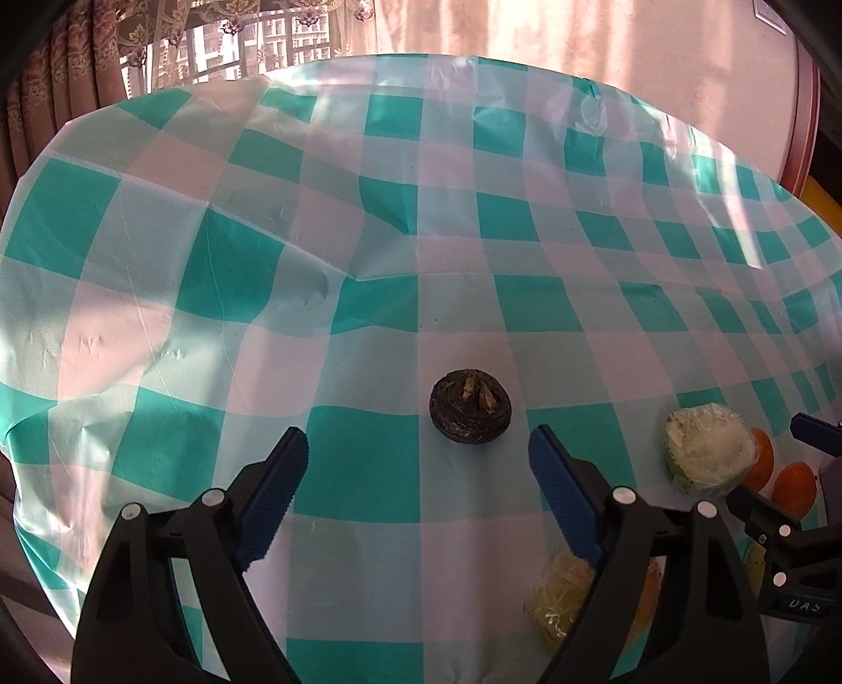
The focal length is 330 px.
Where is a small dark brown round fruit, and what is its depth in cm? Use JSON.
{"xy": [469, 404], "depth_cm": 14.2}
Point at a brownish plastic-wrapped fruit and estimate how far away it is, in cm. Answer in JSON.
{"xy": [553, 606], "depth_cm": 8.4}
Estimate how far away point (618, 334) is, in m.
0.200
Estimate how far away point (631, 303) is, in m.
0.221
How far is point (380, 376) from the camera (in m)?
0.177
